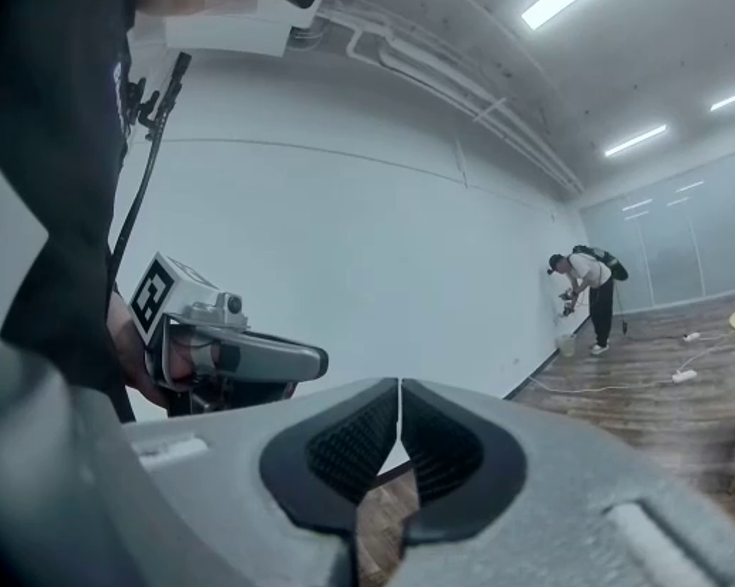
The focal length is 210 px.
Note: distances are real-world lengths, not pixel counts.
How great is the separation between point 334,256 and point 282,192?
0.485 meters

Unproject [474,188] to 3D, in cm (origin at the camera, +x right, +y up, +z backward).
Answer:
(104.9, 104.8, -181.1)

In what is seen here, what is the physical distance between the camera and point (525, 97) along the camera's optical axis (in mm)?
1787

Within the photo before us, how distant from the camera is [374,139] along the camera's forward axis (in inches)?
55.86

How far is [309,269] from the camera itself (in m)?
1.159

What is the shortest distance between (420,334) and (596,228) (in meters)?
4.576

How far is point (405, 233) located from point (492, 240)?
1026 millimetres

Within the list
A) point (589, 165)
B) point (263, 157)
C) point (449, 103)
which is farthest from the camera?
point (589, 165)

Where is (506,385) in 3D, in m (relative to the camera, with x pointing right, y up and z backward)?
(1.250, -0.889, -1.667)

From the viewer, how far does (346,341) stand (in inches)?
46.75

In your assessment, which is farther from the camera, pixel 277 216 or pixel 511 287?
pixel 511 287

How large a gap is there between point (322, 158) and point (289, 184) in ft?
0.984

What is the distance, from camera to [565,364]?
1.842 meters

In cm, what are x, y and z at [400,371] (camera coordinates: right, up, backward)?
(19.3, -48.5, -128.6)

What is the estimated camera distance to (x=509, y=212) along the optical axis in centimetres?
203.4

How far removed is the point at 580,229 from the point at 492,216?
3.203m

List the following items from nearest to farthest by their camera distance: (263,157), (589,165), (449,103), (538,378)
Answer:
(263,157), (449,103), (538,378), (589,165)

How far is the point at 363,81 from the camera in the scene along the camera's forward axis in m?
1.438

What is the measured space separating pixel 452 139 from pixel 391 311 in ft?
6.346

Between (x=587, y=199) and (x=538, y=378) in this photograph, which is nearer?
(x=538, y=378)

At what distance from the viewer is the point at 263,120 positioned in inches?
43.45

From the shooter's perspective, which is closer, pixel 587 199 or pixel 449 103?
pixel 449 103

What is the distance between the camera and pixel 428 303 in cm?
142.9
